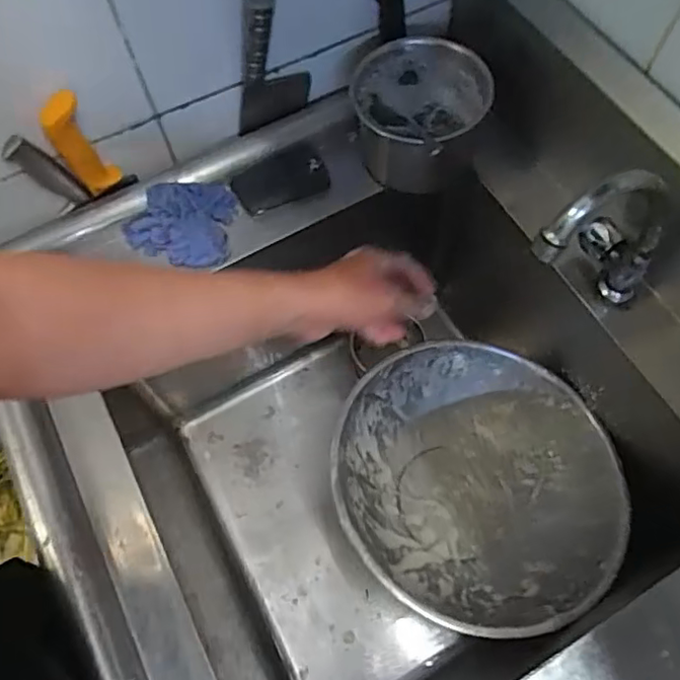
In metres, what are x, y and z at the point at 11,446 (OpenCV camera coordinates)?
(-0.312, 0.101, 0.595)

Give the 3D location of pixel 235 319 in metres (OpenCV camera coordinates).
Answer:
(-0.081, -0.016, 0.479)

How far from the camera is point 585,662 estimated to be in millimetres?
533

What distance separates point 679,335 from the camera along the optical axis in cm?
65.5

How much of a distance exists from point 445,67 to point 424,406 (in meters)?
0.431

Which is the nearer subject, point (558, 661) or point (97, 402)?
point (558, 661)

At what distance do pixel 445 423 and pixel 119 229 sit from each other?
0.495 m

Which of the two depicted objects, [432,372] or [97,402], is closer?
[97,402]

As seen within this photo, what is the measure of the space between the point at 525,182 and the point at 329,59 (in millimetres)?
272

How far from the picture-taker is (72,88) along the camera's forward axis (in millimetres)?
585

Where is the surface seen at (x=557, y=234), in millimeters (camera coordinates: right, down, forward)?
(162, -79, 451)

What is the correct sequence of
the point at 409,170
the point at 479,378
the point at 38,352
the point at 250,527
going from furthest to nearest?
1. the point at 250,527
2. the point at 479,378
3. the point at 409,170
4. the point at 38,352

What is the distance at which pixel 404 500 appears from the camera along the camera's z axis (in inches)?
31.87

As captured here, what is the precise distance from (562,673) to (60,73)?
0.696 metres

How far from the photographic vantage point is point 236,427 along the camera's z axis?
38.25 inches

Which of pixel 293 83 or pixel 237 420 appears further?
pixel 237 420

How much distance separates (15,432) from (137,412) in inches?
13.45

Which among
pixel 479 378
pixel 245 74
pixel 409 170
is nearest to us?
pixel 245 74

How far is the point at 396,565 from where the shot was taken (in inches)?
28.83

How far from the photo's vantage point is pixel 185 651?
549 mm

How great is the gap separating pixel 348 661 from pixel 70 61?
78.8cm

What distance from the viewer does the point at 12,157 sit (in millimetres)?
623

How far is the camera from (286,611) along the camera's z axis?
34.54 inches
